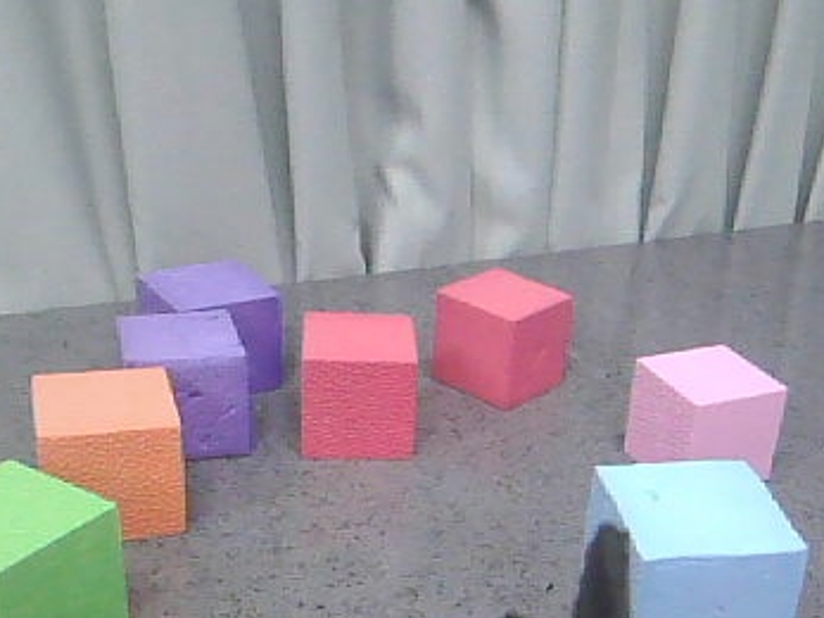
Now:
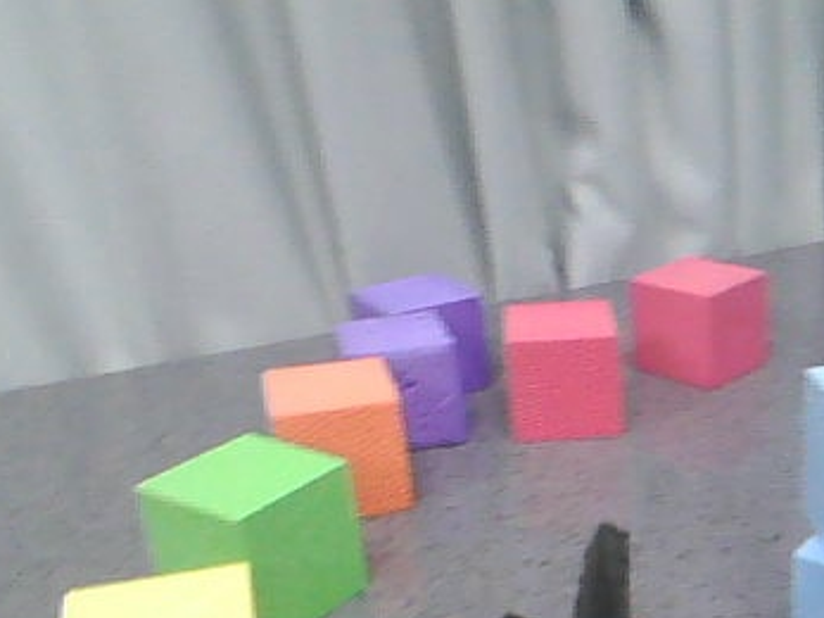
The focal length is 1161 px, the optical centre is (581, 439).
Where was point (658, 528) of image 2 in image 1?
[438, 571]
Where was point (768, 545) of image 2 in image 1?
[542, 596]
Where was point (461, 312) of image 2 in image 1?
[259, 312]
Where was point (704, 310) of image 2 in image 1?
[508, 332]
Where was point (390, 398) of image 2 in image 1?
[171, 422]
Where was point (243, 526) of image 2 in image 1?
out of view
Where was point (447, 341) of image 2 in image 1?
[240, 351]
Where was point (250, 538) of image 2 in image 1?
[3, 593]
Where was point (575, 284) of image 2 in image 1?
[382, 267]
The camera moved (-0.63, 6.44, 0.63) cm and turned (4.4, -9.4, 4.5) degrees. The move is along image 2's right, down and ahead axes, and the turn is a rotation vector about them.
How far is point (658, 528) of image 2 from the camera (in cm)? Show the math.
In image 1: (438, 571)
Lens distortion: small
Without the rotation = (438, 571) rotated by (-4.4, 9.4, -4.5) degrees = (643, 665)
Parallax in y = 665 - 528 = 137 px
Pixels from centre = 665 - 439 = 226 px
Depth = (focal length * move down - pixels from centre * move ahead) / parallax = (1161 * 6.44 - 226 * 0.63) / 137 = (7476.84 - 142.38) / 137 = 7334.46 / 137 = 53.5 cm
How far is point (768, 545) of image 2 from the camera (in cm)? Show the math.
In image 1: (542, 596)
Lens distortion: small
Without the rotation = (542, 596) rotated by (-4.4, 9.4, -4.5) degrees = (750, 685)
Parallax in y = 685 - 545 = 140 px
Pixels from centre = 685 - 439 = 246 px
Depth = (focal length * move down - pixels from centre * move ahead) / parallax = (1161 * 6.44 - 246 * 0.63) / 140 = (7476.84 - 154.98) / 140 = 7321.86 / 140 = 52.3 cm
